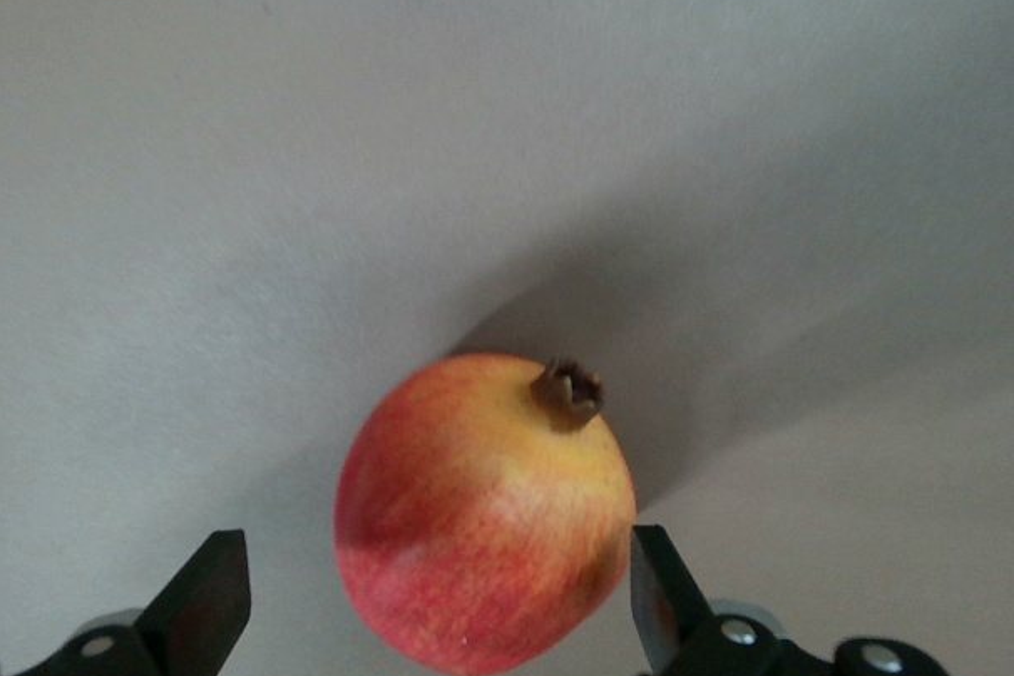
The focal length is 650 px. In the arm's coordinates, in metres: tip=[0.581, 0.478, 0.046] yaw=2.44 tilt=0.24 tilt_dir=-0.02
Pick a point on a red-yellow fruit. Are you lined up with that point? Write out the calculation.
Red-yellow fruit: at (482, 519)
Where the gripper would land: (440, 537)
Gap right in the image ≈ 0.014 m
Gap up in the image ≈ 0.019 m
Image right, in the arm's axes = (cos(yaw), sin(yaw)) = (cos(2.44), sin(2.44)) = (-0.764, 0.645)
Image up, in the arm's axes = (-sin(yaw), cos(yaw)) = (-0.645, -0.764)
Move = gap right × image right + gap up × image up = 0.014 × (-0.764, 0.645) + 0.019 × (-0.645, -0.764) = (-0.023, -0.005) m
New position = tip + move = (0.581, 0.478) + (-0.023, -0.005) = (0.558, 0.473) m
Distance to move = √((-0.023)² + (-0.005)²) = 0.024 m
Lined up (within 0.02 m)? 0.024 ≥ 0.02, so no
